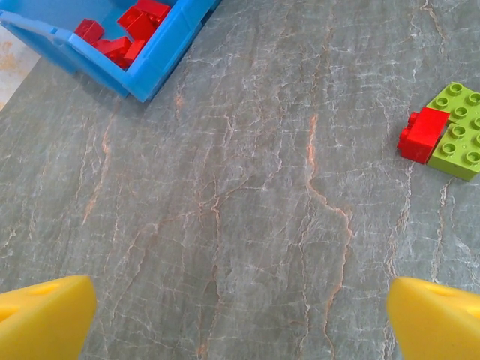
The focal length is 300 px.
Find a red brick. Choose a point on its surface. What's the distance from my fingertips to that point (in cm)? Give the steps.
Where the fingertips would meet: pixel (240, 289), depth ~ 9.4 cm
Red brick: pixel (421, 133), depth ~ 22.0 cm
Forward = object depth - fingertip depth = 22.0 - 9.4 = 12.6 cm
Right of the fingertips ~ 13.8 cm
Down from the fingertips ~ -7.0 cm
Straight-line distance = sqrt(forward**2 + right**2 + down**2) = sqrt(12.6**2 + 13.8**2 + (-7.0)**2) = 20.0 cm
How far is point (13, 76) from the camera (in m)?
0.515
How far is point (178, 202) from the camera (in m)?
0.309
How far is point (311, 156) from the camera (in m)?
0.277
